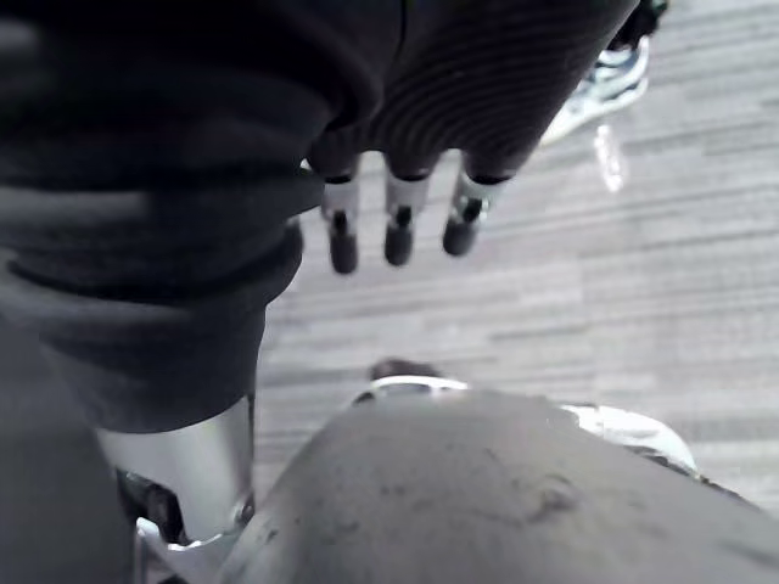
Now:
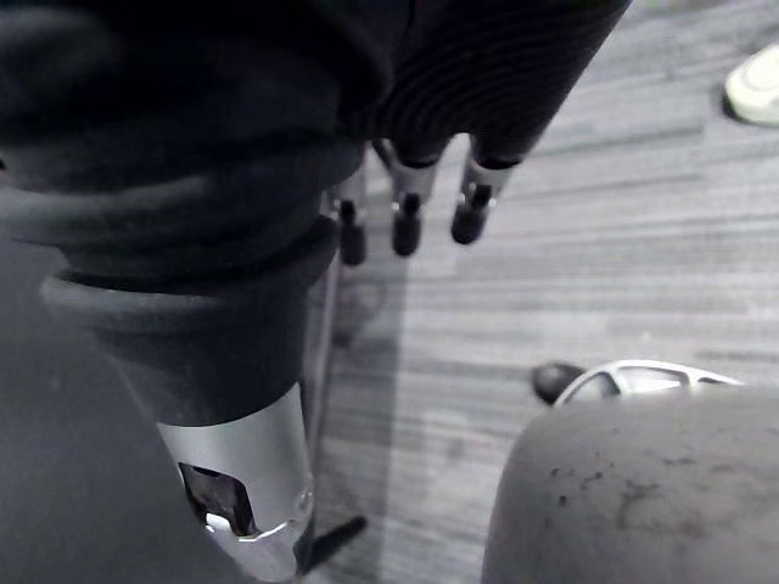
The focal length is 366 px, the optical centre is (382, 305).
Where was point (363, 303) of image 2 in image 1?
hidden
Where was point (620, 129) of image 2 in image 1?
hidden
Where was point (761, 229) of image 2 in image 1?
[519, 233]
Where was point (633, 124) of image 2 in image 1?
hidden
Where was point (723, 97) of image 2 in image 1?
hidden
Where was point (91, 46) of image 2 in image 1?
on the gripper
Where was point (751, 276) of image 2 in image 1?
[516, 271]
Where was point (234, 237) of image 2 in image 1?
on the gripper
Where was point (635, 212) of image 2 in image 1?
[431, 225]
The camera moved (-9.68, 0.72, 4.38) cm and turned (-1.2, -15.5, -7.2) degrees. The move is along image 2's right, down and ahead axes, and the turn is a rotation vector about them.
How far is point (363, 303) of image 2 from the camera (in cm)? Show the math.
Same point in image 1: hidden, so can't triangulate
Estimated depth ≈ 66.6 cm
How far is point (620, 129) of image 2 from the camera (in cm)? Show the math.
Same point in image 1: hidden, so can't triangulate
Estimated depth ≈ 53.2 cm
